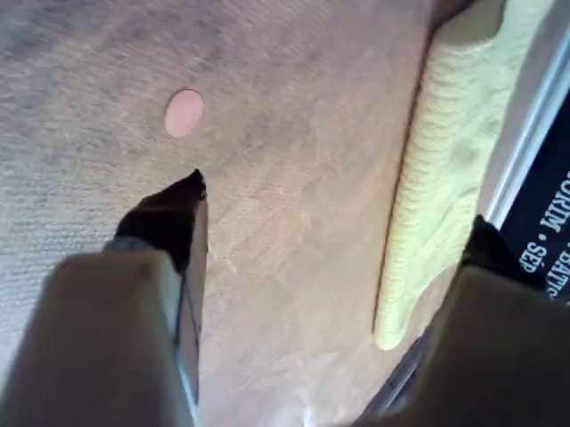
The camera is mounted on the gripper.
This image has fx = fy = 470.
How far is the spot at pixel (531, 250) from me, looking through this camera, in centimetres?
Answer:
about 71.1 centimetres
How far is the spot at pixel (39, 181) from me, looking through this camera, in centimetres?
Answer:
about 9.2 centimetres
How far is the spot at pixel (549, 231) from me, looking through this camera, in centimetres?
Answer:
about 66.9 centimetres
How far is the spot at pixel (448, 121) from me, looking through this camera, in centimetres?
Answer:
about 22.2 centimetres
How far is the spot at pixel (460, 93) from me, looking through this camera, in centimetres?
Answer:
about 21.1 centimetres
